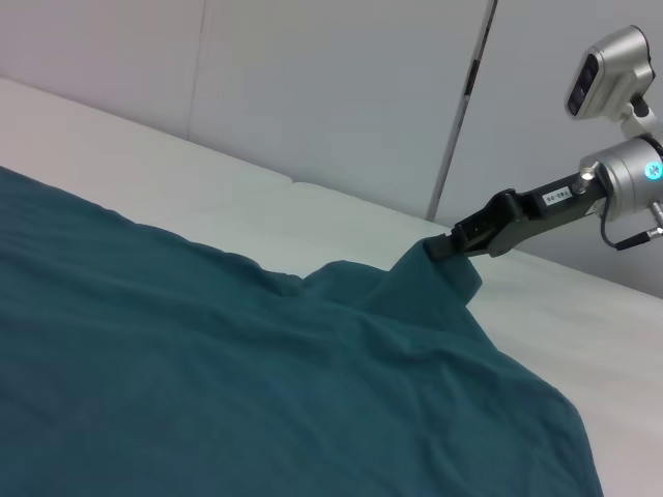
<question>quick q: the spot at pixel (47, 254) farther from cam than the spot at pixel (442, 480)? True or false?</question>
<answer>true</answer>
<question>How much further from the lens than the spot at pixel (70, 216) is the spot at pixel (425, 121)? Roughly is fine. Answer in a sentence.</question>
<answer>Taking the spot at pixel (70, 216) as the reference, the spot at pixel (425, 121) is farther away by 21 centimeters.</answer>
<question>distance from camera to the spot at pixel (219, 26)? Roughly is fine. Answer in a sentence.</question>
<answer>The spot at pixel (219, 26) is at a depth of 86 centimeters.</answer>
